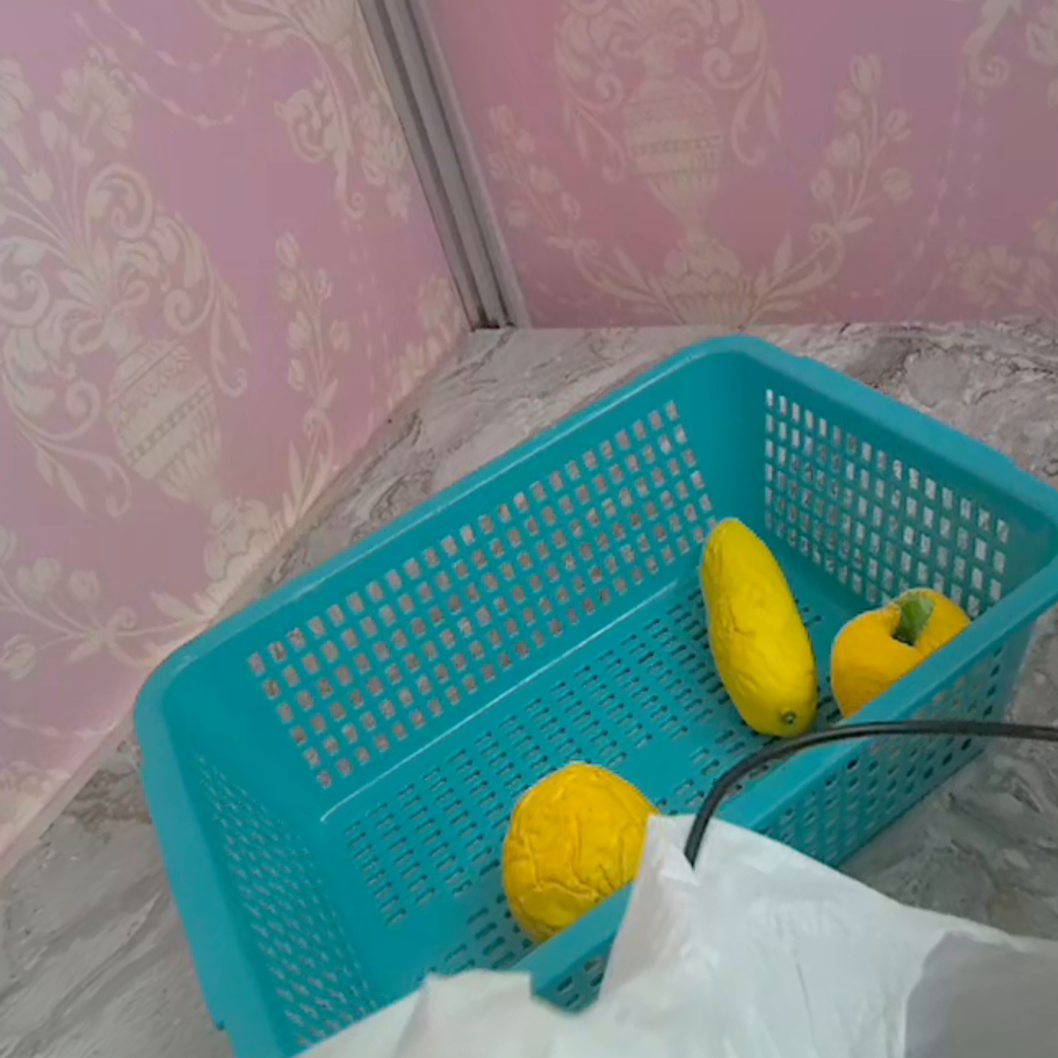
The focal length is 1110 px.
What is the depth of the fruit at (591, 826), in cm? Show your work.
Physical span: about 6.3 cm
Edge pixels: (502, 888), (640, 793)
Apparent span = sqrt((640 - 502)^2 + (888 - 793)^2) = 168 px
Distance = focal length * physical span / apparent span = 1110 * 6.3 / 168 = 41.6 cm
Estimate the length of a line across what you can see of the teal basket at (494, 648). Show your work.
Physical span: about 35.6 cm
Edge pixels: (189, 937), (1004, 459)
Apparent span = sqrt((1004 - 189)^2 + (937 - 459)^2) = 945 px
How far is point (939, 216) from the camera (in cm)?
78.0
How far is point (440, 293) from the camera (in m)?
0.94
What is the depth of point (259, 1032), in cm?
34.8
